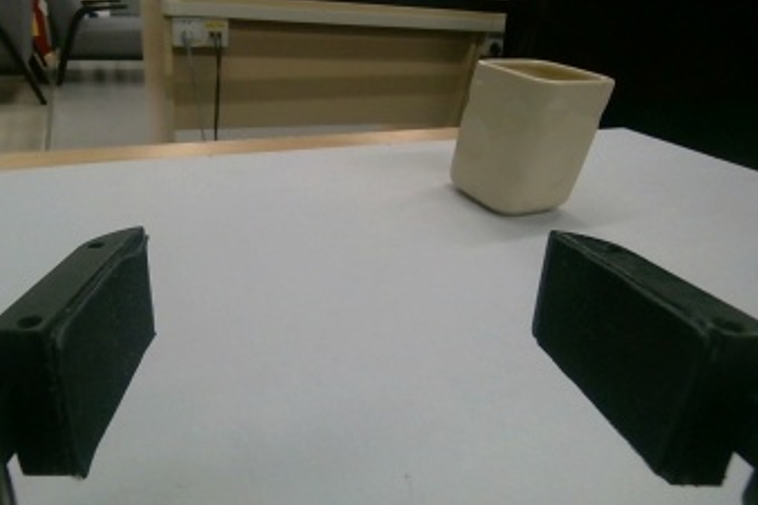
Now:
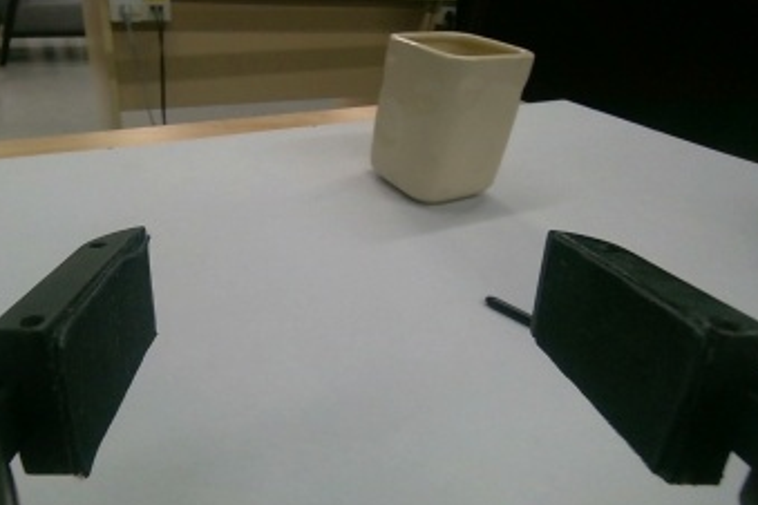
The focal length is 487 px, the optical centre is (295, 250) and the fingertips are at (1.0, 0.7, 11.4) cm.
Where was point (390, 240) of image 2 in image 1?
[462, 248]
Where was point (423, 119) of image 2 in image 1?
[509, 137]
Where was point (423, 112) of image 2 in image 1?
[509, 130]
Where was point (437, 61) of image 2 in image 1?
[526, 84]
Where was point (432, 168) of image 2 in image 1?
[514, 182]
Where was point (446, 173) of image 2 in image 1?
[527, 187]
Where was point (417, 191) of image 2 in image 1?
[497, 203]
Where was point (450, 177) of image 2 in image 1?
[531, 191]
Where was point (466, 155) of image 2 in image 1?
[547, 171]
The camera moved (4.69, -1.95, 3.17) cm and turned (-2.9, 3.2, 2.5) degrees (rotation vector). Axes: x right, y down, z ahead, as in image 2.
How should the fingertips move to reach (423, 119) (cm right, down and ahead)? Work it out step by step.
Same point in image 1: (509, 137)
Lens distortion: small
Without the rotation = (509, 137) rotated by (2.9, -3.2, -2.5) degrees = (474, 105)
Shift in x = 474 - 423 = 51 px
Pixels from centre = 474 - 295 = 179 px
Depth = (focal length * move right - pixels from centre * move ahead) / shift = (487 * 4.69 - 179 * 3.17) / 51 = (2284.03 - 567.43) / 51 = 1716.6 / 51 = 33.7 cm
Right of the camera = (x - centre x) * depth / focal length = (423 - 295) * 33.7 / 487 = 8.9 cm
Down from the camera = (y - centre y) * depth / focal length = (119 - 250) * 33.7 / 487 = -9.1 cm
From the fingertips = (right, down, depth) - fingertips = (8.9, -9.1, 33.7) - (1.0, 0.7, 11.4) = (7.9, -9.8, 22.3) cm
Is that point where the fingertips would close? no
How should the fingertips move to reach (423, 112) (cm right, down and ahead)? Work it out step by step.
Same point in image 1: (509, 130)
Lens distortion: small
Without the rotation = (509, 130) rotated by (2.9, -3.2, -2.5) degrees = (474, 98)
Shift in x = 474 - 423 = 51 px
Pixels from centre = 474 - 295 = 179 px
Depth = (focal length * move right - pixels from centre * move ahead) / shift = (487 * 4.69 - 179 * 3.17) / 51 = (2284.03 - 567.43) / 51 = 1716.6 / 51 = 33.7 cm
Right of the camera = (x - centre x) * depth / focal length = (423 - 295) * 33.7 / 487 = 8.9 cm
Down from the camera = (y - centre y) * depth / focal length = (112 - 250) * 33.7 / 487 = -9.5 cm
From the fingertips = (right, down, depth) - fingertips = (8.9, -9.5, 33.7) - (1.0, 0.7, 11.4) = (7.9, -10.2, 22.3) cm
Is that point where the fingertips would close? no
